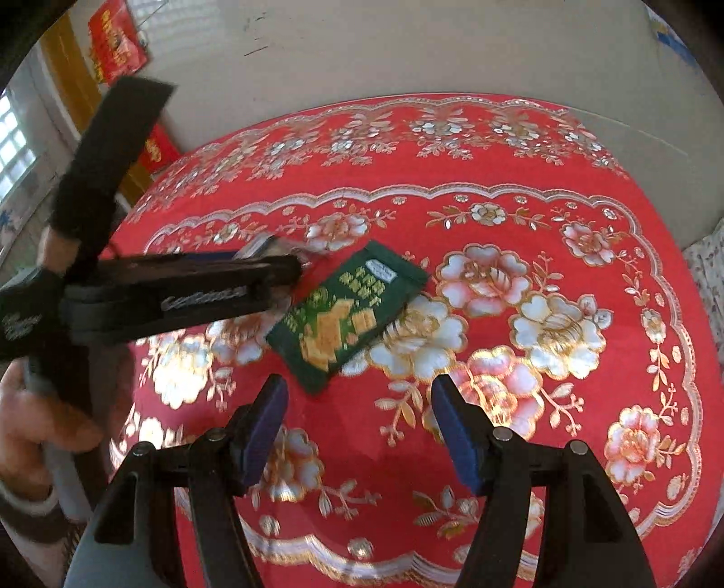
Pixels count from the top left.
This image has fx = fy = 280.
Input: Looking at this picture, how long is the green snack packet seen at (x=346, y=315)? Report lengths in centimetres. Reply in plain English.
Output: Taking its longest dimension, the green snack packet seen at (x=346, y=315) measures about 9.5 centimetres.
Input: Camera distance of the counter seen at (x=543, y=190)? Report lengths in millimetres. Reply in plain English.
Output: The counter seen at (x=543, y=190) appears at a camera distance of 189 millimetres.
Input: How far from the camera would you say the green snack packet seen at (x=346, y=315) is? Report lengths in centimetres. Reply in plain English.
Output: Measured from the camera, the green snack packet seen at (x=346, y=315) is 15.3 centimetres away.
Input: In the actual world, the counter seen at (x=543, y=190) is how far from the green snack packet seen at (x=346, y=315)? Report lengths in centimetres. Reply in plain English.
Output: The segment joining the counter seen at (x=543, y=190) and the green snack packet seen at (x=346, y=315) has a length of 20.1 centimetres.
